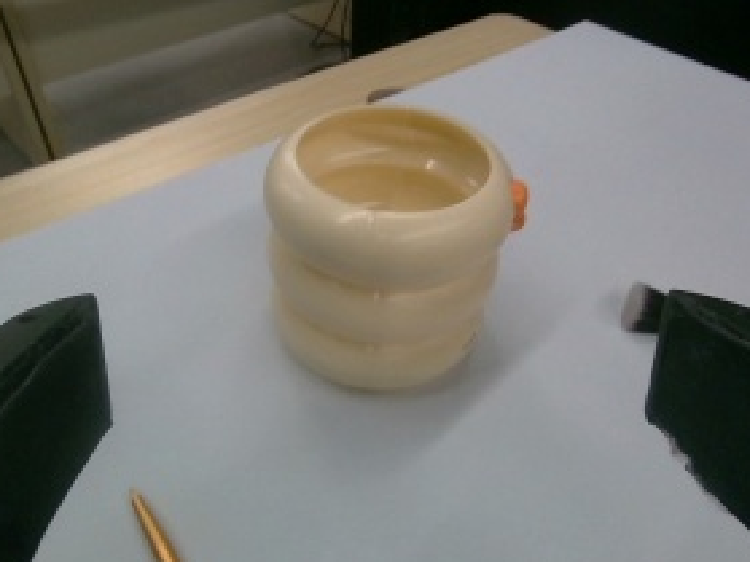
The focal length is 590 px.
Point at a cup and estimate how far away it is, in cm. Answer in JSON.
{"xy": [383, 243], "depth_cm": 20.6}
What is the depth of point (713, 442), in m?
0.079
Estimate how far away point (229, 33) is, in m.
1.887
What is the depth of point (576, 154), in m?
0.416
